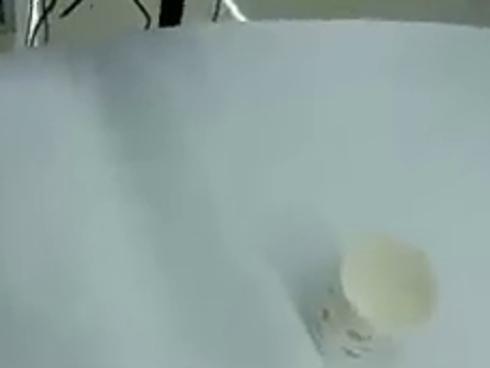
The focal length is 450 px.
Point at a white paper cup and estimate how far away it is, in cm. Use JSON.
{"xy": [383, 293], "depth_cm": 27.7}
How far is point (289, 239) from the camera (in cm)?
38.5
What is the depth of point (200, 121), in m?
0.448
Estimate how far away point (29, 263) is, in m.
0.308
